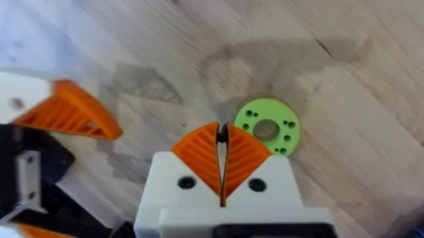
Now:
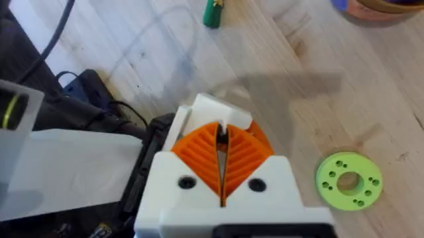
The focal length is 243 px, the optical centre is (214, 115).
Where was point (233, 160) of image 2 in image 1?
on the gripper
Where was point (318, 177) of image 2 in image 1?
hidden
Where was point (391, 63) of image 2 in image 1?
out of view
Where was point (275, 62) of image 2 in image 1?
[154, 17]
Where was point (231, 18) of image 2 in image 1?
out of view
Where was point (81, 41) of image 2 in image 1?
out of view
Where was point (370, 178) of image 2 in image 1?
[284, 122]
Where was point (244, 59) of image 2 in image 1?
[121, 22]
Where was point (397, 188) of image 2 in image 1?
[319, 125]
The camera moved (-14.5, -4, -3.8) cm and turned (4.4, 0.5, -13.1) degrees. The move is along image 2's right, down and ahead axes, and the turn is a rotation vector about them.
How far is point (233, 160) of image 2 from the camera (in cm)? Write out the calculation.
In image 1: it moves with the camera, so can't triangulate
Depth ≈ 13.3 cm
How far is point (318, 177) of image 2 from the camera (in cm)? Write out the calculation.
In image 1: hidden, so can't triangulate
Depth ≈ 36.6 cm
